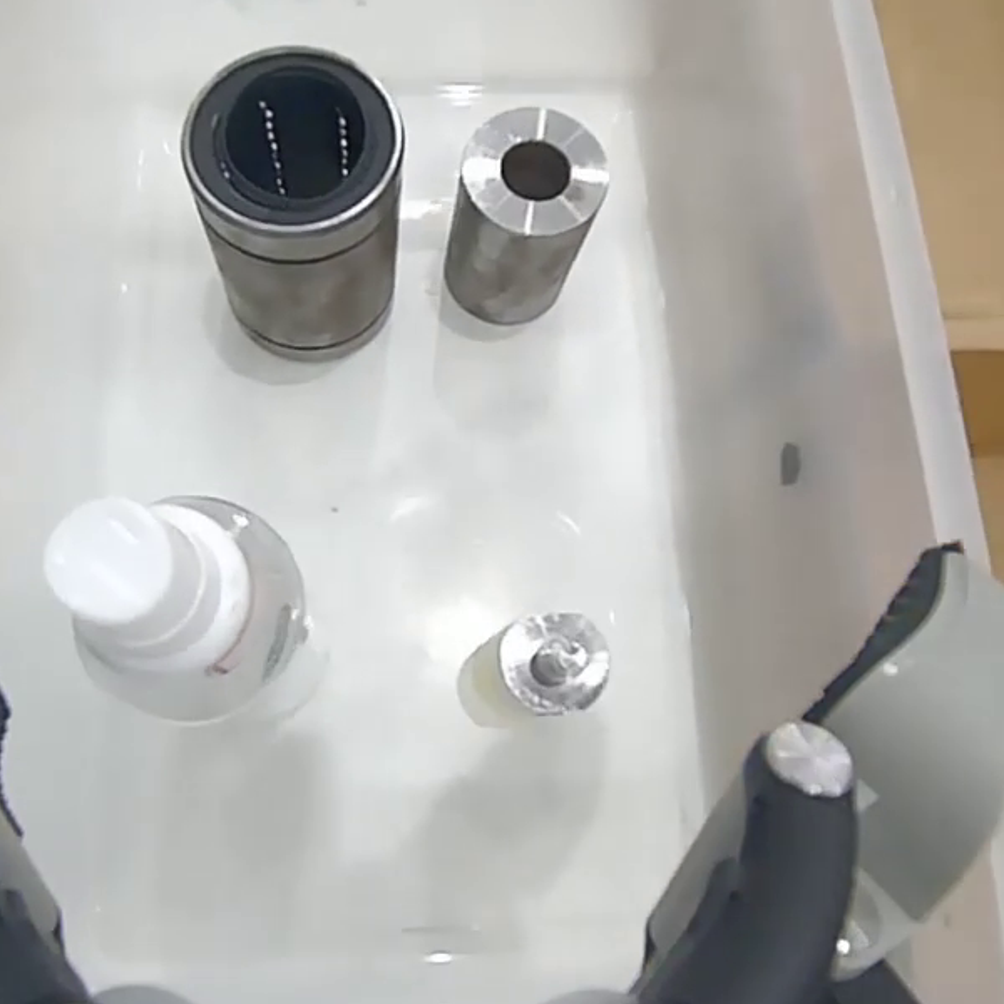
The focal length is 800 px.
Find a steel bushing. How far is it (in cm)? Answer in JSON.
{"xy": [529, 215], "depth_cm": 20.2}
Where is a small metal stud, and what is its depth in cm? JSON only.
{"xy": [539, 666], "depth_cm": 18.1}
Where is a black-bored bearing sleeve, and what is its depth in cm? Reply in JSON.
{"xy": [291, 206], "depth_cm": 18.0}
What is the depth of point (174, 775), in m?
0.220
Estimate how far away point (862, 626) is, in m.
0.159
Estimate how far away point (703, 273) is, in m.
0.232
